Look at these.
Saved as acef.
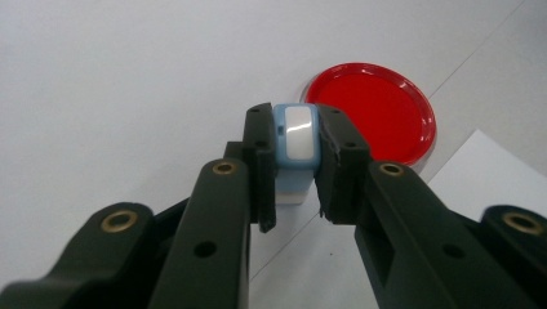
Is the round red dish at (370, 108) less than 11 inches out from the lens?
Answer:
Yes.
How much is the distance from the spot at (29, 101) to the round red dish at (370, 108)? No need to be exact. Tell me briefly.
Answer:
Around 8 inches.
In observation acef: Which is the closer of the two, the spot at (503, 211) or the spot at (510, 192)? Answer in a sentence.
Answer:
It's the spot at (503, 211).
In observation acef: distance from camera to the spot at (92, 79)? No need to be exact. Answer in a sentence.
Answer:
Its depth is about 7 inches.
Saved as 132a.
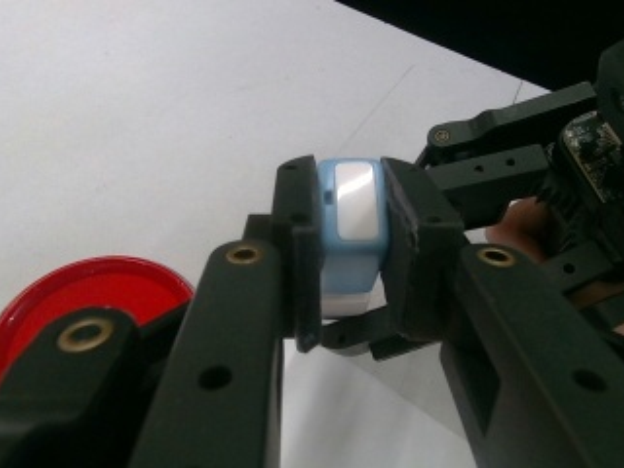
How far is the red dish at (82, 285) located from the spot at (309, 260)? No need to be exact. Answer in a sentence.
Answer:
The distance is about 5 inches.
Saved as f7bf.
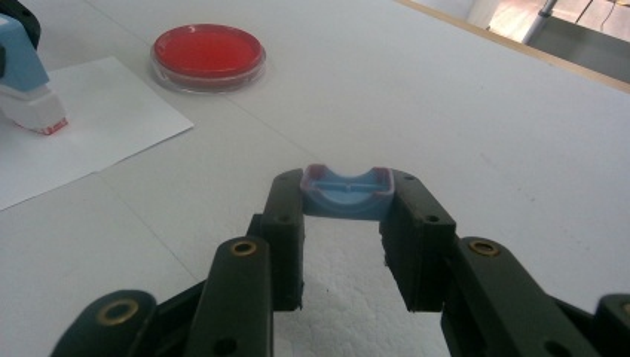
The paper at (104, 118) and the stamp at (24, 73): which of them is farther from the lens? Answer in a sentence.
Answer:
I'd go with the paper.
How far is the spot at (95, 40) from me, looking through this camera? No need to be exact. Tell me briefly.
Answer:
Approximately 10 inches.
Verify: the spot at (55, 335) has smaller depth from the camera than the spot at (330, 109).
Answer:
Yes.
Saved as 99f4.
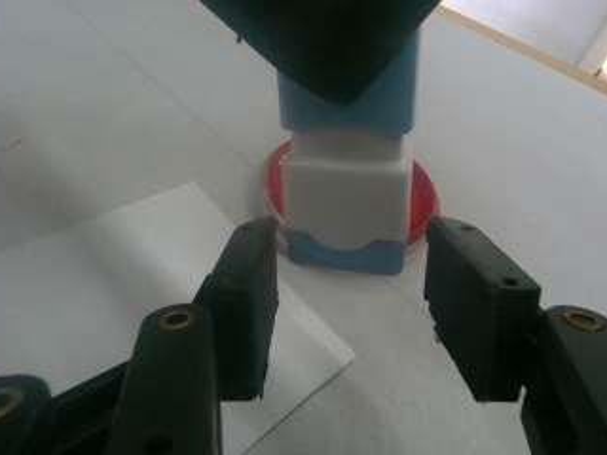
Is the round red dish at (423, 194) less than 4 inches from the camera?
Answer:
No.
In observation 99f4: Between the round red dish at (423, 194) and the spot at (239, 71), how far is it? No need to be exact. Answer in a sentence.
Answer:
I'd say 6 inches.
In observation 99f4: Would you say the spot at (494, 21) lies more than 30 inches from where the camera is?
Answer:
Yes.
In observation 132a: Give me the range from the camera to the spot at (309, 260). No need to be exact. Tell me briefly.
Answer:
Roughly 3 inches.
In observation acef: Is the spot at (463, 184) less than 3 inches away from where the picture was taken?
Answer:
No.
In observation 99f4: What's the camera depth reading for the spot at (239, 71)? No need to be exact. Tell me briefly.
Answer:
Around 10 inches.
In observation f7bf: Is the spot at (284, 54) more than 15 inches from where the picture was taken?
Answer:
No.
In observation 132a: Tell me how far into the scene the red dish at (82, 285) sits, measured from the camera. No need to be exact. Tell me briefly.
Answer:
Approximately 7 inches.
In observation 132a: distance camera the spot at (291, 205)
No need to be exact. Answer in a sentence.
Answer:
It's 4 inches away.
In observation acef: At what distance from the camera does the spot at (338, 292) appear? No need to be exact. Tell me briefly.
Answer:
5 inches or so.
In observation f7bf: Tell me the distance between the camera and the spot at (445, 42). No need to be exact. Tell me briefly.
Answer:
Looks like 13 inches.
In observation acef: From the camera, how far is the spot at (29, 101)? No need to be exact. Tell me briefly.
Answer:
Looks like 7 inches.
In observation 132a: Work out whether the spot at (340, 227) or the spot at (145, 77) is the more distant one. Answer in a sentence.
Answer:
The spot at (145, 77) is further away.
